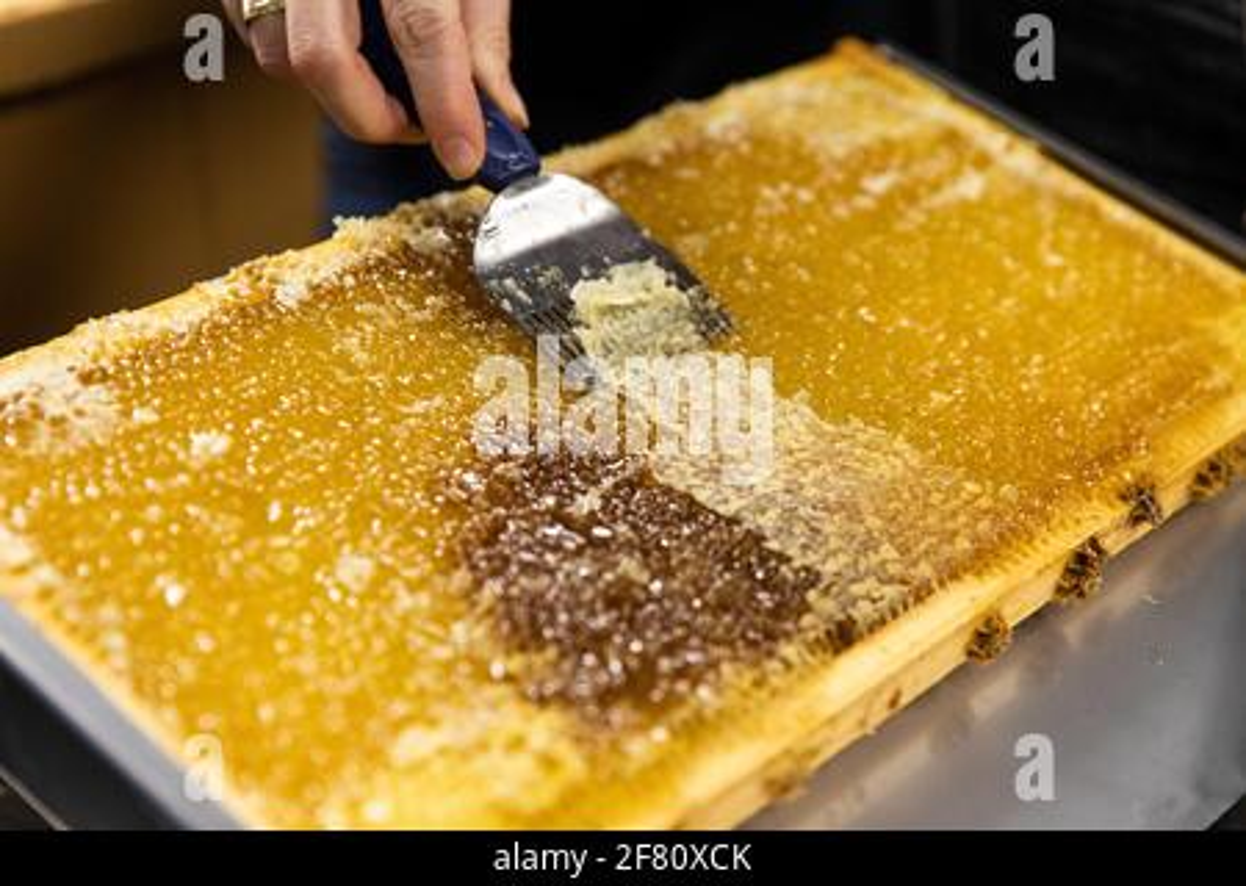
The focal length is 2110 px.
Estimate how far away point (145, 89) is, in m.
1.007
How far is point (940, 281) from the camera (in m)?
0.822
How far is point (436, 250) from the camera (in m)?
0.806
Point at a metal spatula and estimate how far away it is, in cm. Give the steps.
Position in the image: (544, 225)
Endpoints: (364, 45), (712, 339)
Apparent span = sqrt((712 - 364)^2 + (339 - 45)^2) = 456 px
Real span ≈ 17.0 cm
Depth = focal length * real span / apparent span = 2110 * 17.0 / 456 = 78.7 cm
